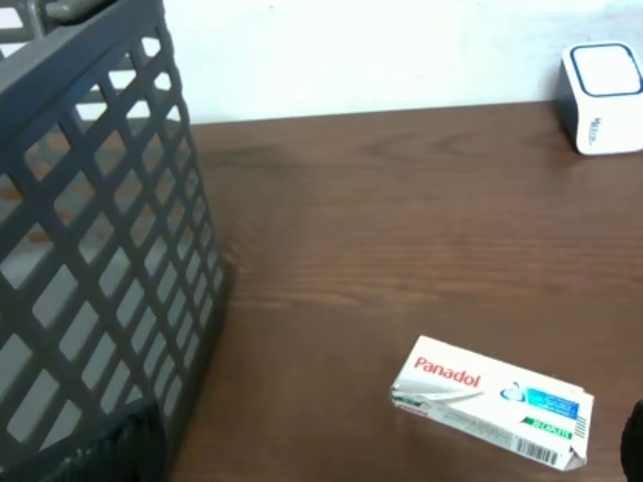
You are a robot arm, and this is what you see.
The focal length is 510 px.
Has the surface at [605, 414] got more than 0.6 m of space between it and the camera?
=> no
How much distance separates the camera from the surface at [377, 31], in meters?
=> 0.62
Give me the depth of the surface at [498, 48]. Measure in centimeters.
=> 61
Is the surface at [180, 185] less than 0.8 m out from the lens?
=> yes
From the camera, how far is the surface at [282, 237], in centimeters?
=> 52
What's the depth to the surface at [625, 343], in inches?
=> 14
